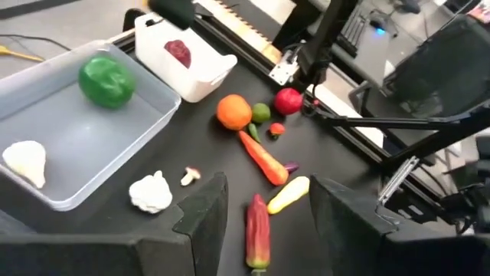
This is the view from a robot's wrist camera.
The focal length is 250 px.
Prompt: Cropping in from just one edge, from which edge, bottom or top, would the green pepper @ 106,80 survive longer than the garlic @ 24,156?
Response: bottom

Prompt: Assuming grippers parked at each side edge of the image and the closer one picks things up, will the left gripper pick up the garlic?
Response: yes

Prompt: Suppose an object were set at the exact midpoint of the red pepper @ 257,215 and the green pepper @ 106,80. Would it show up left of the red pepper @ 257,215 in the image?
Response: yes

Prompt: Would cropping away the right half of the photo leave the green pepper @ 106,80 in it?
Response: yes

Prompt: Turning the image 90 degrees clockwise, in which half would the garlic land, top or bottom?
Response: top

